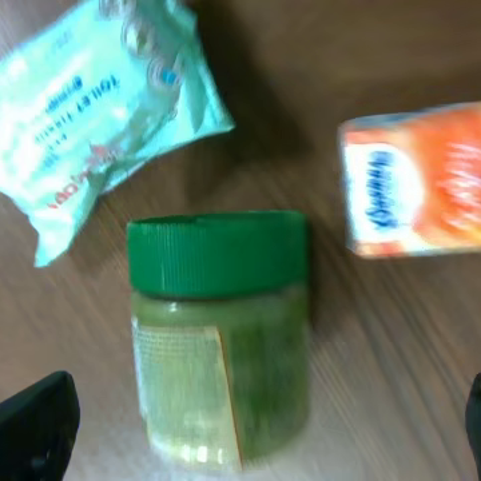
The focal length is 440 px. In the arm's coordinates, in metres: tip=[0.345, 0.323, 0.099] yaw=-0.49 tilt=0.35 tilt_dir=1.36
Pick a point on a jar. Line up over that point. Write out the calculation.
Jar: pixel (218, 262)
Spot straight below the gripper: (280, 331)
Error right in the image ≈ -0.019 m
Error up in the image ≈ 0.023 m
Image right, in the arm's axes = (cos(yaw), sin(yaw)) = (cos(-0.49), sin(-0.49)) = (0.882, -0.471)
Image up, in the arm's axes = (-sin(yaw), cos(yaw)) = (0.471, 0.882)
Move = error right * image right + error up * image up = -0.019 * (0.882, -0.471) + 0.023 * (0.471, 0.882) = (-0.006, 0.029) m
Goal = tip + move = (0.345, 0.323) + (-0.006, 0.029) = (0.339, 0.352) m
Length of the move = sqrt((-0.006)^2 + 0.029^2) = 0.030 m
Lined up already (within 0.02 m)? 0.030 >= 0.02, so no
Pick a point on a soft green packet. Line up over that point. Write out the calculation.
Soft green packet: pixel (96, 99)
Spot straight below the gripper: (280, 331)
Error right in the image ≈ -0.071 m
Error up in the image ≈ 0.079 m
Image right, in the arm's axes = (cos(yaw), sin(yaw)) = (cos(-0.49), sin(-0.49)) = (0.882, -0.471)
Image up, in the arm's axes = (-sin(yaw), cos(yaw)) = (0.471, 0.882)
Move = error right * image right + error up * image up = -0.071 * (0.882, -0.471) + 0.079 * (0.471, 0.882) = (-0.025, 0.103) m
Goal = tip + move = (0.345, 0.323) + (-0.025, 0.103) = (0.320, 0.426) m
Length of the move = sqrt((-0.025)^2 + 0.103^2) = 0.106 m
Lined up already (within 0.02 m)? 0.106 >= 0.02, so no
